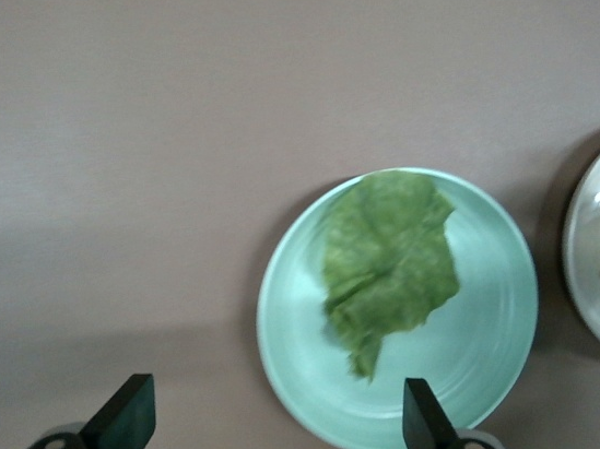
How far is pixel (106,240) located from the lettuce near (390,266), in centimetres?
18.8
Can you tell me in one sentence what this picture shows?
A piece of green lettuce lies on a pale turquoise plate on a greyish-brown surface, with part of another round, pale object at the right edge.
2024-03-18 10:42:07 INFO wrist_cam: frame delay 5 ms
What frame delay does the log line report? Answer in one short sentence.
The log reports a frame delay of 5 ms.
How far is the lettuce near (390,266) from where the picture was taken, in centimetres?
28.4
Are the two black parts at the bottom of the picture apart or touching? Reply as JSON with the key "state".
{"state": "apart"}
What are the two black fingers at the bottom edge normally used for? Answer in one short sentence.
They are used for gripping and picking things up.
